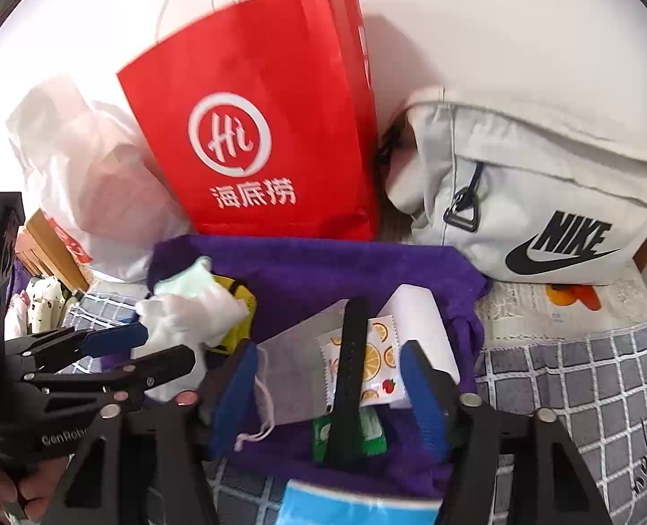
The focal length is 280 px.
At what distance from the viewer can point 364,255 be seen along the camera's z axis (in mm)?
266

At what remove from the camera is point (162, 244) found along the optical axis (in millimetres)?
299

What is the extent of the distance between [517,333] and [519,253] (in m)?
0.074

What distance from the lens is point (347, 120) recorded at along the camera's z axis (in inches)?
7.69

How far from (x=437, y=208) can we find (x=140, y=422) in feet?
0.852

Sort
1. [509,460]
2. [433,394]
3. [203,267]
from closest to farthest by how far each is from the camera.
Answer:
[433,394] → [509,460] → [203,267]

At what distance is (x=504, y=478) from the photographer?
0.400 ft

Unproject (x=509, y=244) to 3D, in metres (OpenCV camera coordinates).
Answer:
(0.167, -0.018, 0.208)

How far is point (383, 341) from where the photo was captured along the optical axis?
185 mm

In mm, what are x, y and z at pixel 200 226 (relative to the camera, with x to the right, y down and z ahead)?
(-158, -47, 331)

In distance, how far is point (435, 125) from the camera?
19.6 cm

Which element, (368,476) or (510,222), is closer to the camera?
(368,476)

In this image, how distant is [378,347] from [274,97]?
8.08 inches

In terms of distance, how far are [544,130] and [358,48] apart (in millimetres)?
173

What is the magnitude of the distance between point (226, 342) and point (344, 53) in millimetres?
260

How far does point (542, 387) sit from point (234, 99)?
1.160 ft

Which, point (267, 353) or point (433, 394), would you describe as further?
point (267, 353)

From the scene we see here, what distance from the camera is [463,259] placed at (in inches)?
8.96

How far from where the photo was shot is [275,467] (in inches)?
5.59

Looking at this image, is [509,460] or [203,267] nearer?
[509,460]

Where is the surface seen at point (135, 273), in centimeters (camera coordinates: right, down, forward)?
(-26.3, 1.2, 32.2)

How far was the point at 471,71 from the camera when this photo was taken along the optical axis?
8.78 inches

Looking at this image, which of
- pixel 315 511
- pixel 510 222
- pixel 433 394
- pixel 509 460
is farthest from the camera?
pixel 510 222
